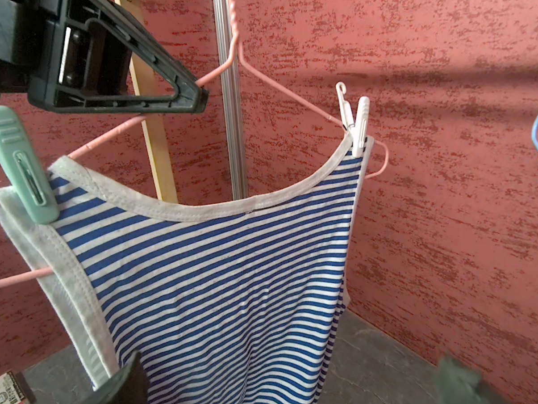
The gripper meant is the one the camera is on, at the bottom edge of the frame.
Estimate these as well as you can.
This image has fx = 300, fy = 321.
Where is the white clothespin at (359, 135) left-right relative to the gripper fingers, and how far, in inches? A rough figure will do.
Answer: 3 in to the right
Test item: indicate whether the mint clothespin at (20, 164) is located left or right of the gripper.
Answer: left
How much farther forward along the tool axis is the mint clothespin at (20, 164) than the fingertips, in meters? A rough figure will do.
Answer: 0.09 m
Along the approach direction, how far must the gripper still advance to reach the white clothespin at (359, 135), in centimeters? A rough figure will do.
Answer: 25 cm
